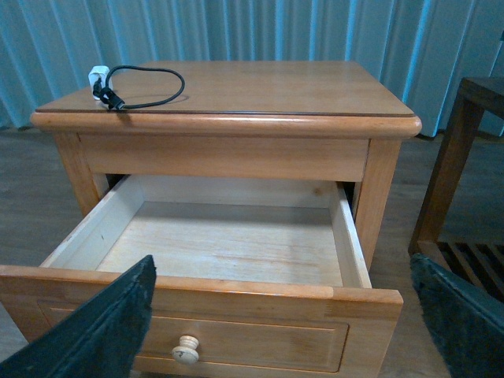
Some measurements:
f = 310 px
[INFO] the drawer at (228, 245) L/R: left
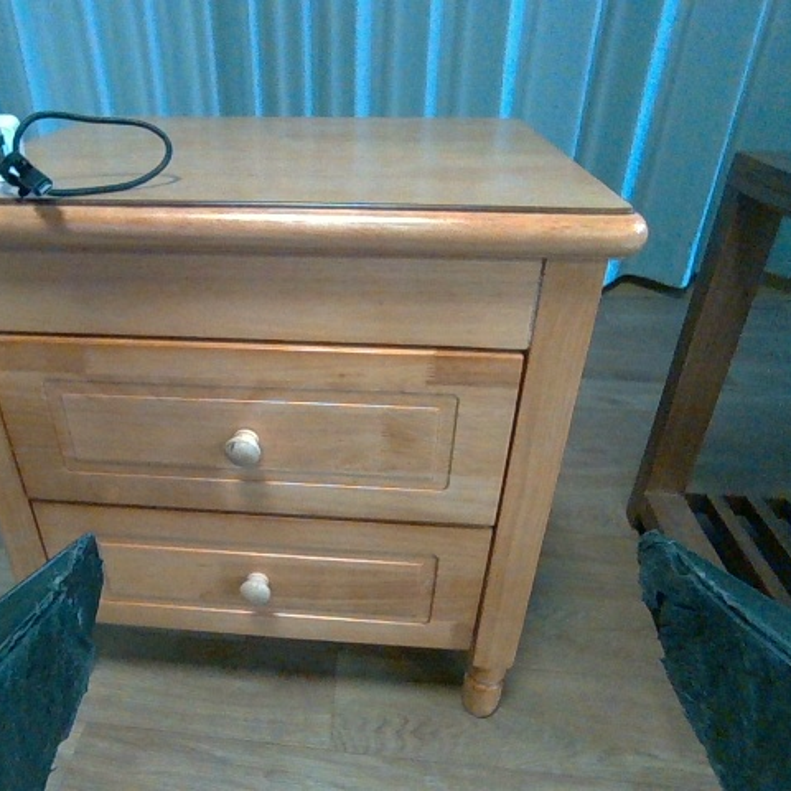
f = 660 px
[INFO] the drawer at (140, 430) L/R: left
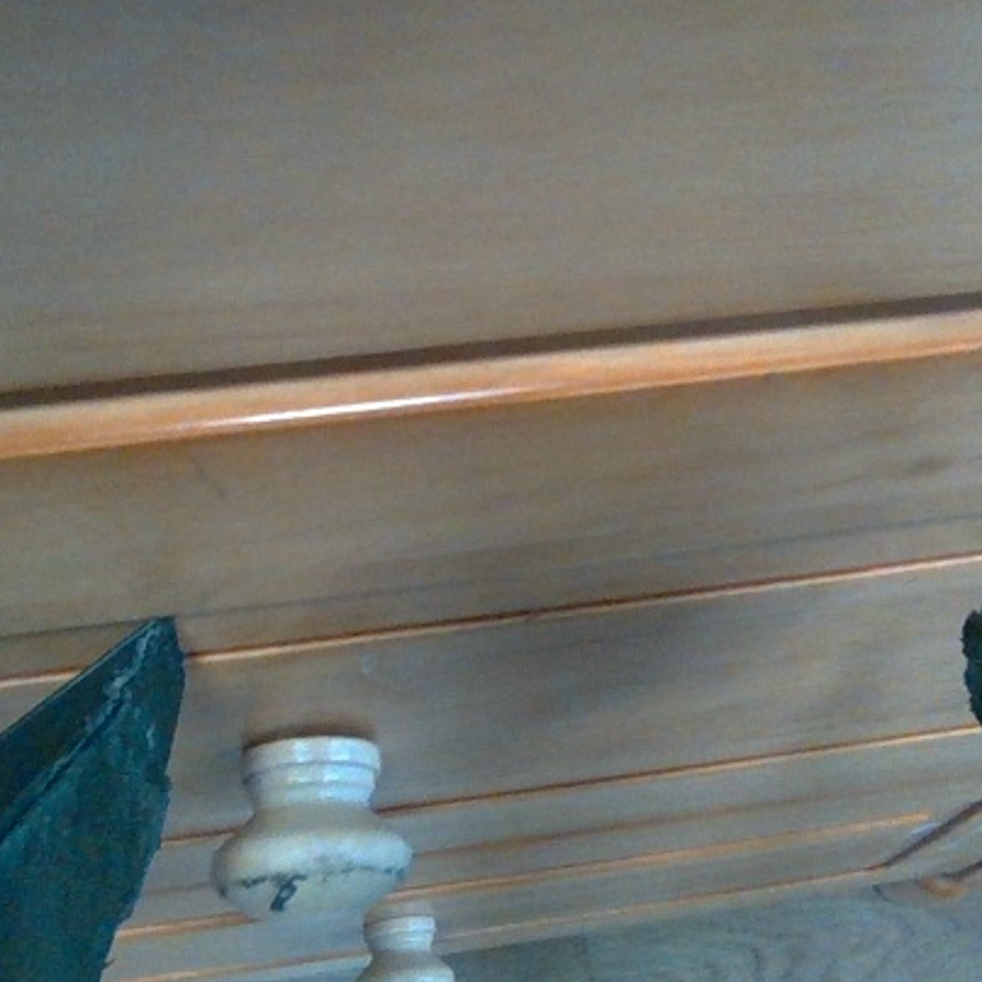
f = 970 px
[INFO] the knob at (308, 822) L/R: left
